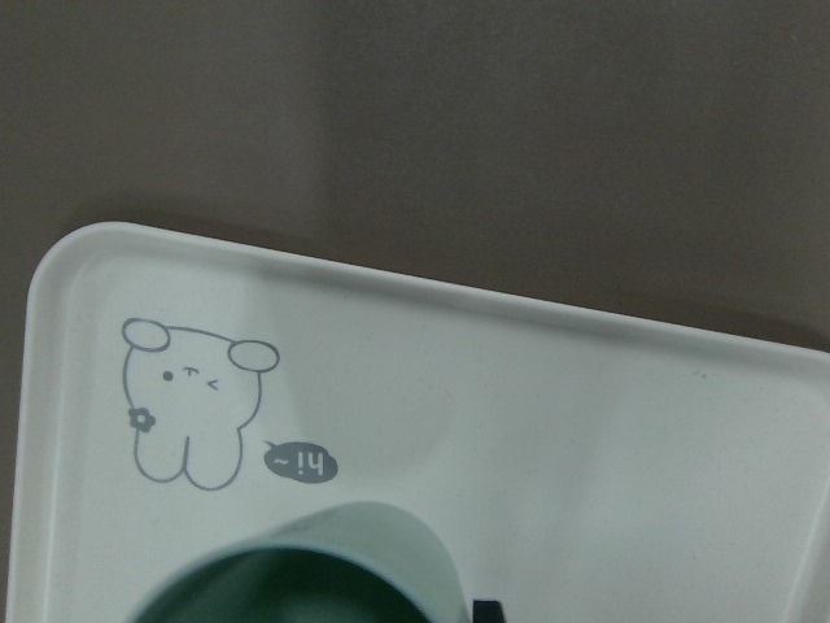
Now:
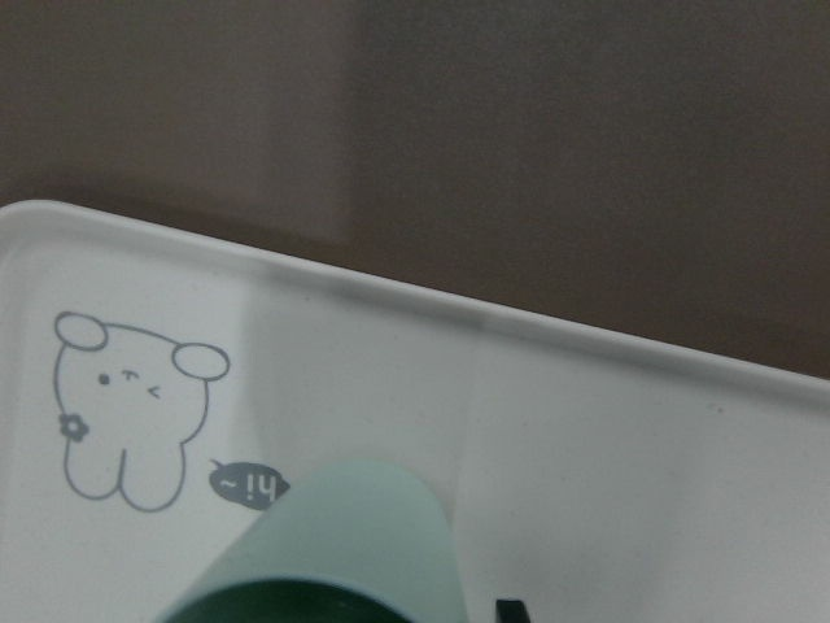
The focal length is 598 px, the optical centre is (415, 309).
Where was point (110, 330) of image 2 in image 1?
[172, 332]
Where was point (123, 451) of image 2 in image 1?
[187, 438]
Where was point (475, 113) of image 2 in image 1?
[484, 130]
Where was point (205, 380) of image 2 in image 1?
[258, 372]
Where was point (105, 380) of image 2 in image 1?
[169, 377]
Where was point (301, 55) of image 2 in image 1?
[331, 86]
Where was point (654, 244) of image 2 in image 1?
[641, 236]
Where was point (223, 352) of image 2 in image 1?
[273, 347]
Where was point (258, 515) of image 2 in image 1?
[308, 490]
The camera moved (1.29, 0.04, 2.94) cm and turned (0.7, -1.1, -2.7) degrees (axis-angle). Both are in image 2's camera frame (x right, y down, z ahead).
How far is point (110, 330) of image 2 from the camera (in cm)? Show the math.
Match in image 1: (172, 332)
Lens distortion: small
With the camera's turn undone = (172, 332) rotated by (-0.7, 1.1, 2.7) degrees = (184, 328)
Disparity in x = 184 - 110 = 74 px
Pixels from centre = 184 - 415 = -231 px
Depth = (focal length · move right - pixels from centre · move ahead) / disparity = (598 · 1.29 - (-231) · 2.94) / 74 = (771.42 - (-679.14)) / 74 = 1450.56 / 74 = 19.6 cm
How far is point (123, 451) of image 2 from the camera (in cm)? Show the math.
Match in image 1: (187, 438)
Lens distortion: small
With the camera's turn undone = (187, 438) rotated by (-0.7, 1.1, 2.7) degrees = (194, 434)
Disparity in x = 194 - 123 = 71 px
Pixels from centre = 194 - 415 = -221 px
Depth = (focal length · move right - pixels from centre · move ahead) / disparity = (598 · 1.29 - (-221) · 2.94) / 71 = (771.42 - (-649.74)) / 71 = 1421.16 / 71 = 20.0 cm
